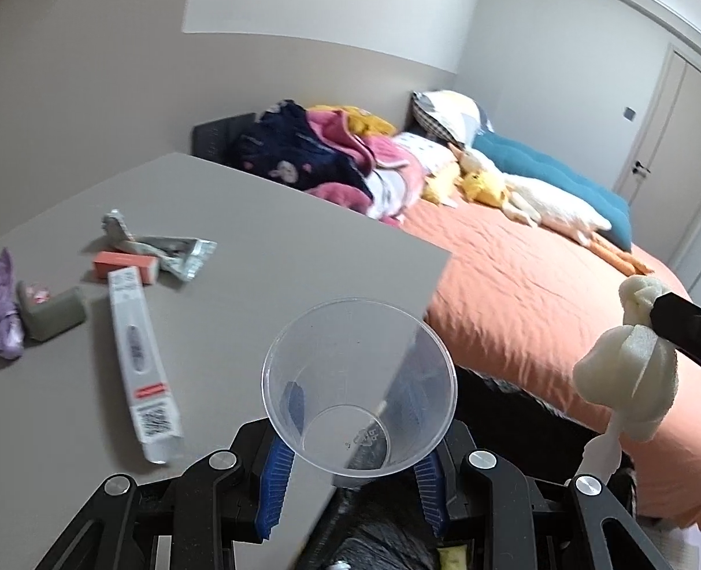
(1) Need depth of the surface at (284, 167) from the camera.
a) 97 cm
b) 62 cm
Solution: b)
(2) How far does the camera sit from the surface at (268, 140)?
a) 17 cm
b) 33 cm
c) 64 cm
Solution: c)
(3) Compute the depth of the surface at (148, 120) in camera coordinates.
a) 71 cm
b) 47 cm
Solution: b)
(4) Give the depth of the surface at (447, 308) relative to the camera.
a) 161 cm
b) 84 cm
c) 308 cm
d) 589 cm
Solution: b)
(5) Please estimate how far the surface at (268, 140) lies from the surface at (176, 520).
a) 149 cm
b) 68 cm
Solution: b)
